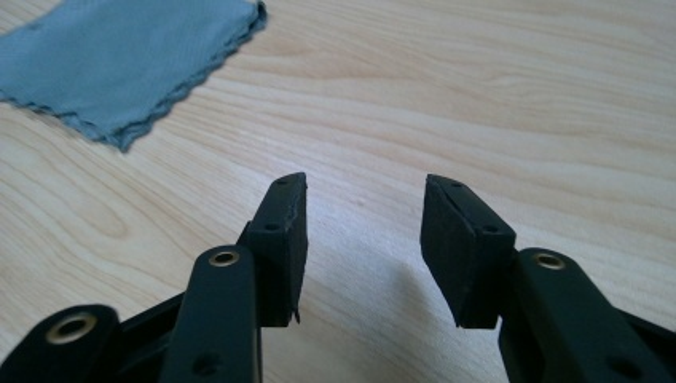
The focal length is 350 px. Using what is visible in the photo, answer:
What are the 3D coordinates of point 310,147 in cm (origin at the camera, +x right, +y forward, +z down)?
(-1.2, 15.2, -1.9)

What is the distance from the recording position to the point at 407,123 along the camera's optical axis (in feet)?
0.519

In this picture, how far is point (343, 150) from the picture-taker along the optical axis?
0.151m

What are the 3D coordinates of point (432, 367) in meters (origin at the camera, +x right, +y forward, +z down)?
(0.028, 0.103, 0.053)

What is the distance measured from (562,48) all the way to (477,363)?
6.79 inches

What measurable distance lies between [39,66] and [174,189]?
0.127m

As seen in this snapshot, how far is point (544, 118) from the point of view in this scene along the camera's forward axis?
15.7 cm

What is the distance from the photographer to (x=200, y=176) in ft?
0.478

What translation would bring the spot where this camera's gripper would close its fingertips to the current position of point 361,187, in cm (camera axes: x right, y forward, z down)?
(0.1, 2.7, -0.8)

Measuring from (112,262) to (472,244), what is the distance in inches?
4.86

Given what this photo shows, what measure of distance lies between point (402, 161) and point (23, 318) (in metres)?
0.146

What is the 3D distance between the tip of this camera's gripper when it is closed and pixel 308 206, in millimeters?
31

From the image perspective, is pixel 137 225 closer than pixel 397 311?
No

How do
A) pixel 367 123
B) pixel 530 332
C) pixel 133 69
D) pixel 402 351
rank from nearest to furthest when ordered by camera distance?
pixel 530 332, pixel 402 351, pixel 367 123, pixel 133 69

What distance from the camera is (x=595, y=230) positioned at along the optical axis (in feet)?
0.412

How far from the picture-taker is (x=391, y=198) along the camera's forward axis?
0.136 metres

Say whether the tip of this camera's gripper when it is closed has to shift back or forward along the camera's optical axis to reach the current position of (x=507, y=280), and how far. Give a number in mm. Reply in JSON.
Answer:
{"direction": "back", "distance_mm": 46}

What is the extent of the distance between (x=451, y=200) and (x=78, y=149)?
6.49 inches

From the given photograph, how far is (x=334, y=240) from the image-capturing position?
127 mm

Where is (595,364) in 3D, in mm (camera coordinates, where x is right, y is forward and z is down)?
(33, 45, 22)

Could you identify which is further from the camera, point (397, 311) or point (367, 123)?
point (367, 123)

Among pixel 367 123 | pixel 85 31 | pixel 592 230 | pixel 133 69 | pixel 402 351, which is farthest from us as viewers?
pixel 85 31

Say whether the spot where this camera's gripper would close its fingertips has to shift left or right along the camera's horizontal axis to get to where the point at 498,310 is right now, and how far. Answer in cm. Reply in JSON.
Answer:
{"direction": "right", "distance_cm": 2.4}

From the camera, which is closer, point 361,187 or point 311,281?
point 311,281

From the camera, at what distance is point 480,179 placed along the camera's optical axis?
140 millimetres

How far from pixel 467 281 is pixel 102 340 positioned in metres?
0.064

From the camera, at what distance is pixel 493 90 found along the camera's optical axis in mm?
169
